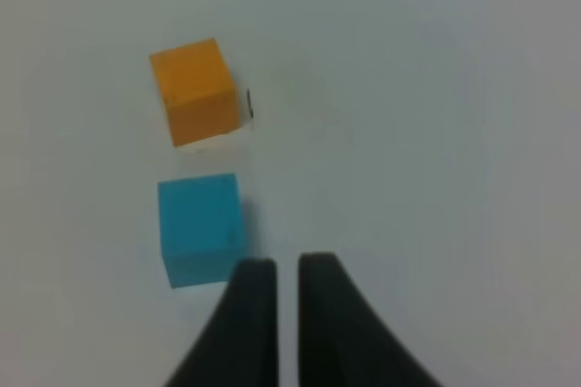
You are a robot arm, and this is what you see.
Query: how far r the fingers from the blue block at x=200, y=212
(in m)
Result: approx 0.239 m
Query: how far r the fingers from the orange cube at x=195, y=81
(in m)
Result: approx 0.288 m
